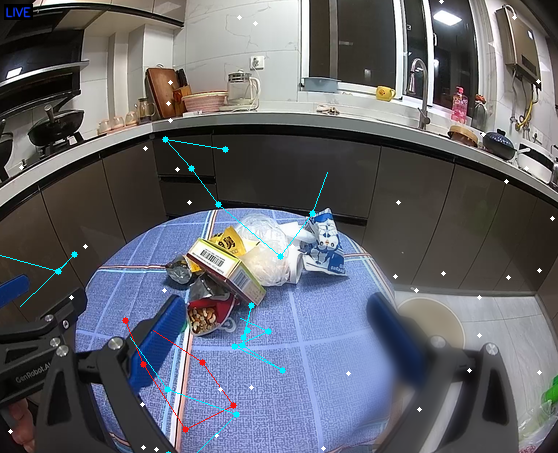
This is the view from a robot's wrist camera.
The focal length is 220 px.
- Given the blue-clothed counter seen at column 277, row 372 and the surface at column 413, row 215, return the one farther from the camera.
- the surface at column 413, row 215
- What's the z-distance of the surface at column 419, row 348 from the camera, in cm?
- 5.8cm
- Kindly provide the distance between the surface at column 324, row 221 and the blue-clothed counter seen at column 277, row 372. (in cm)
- 24.1cm
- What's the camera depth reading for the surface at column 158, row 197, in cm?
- 107.1cm
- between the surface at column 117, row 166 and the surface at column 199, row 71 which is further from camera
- the surface at column 199, row 71
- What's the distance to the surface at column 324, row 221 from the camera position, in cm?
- 36.5cm
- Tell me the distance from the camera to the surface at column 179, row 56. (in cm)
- 117.5cm
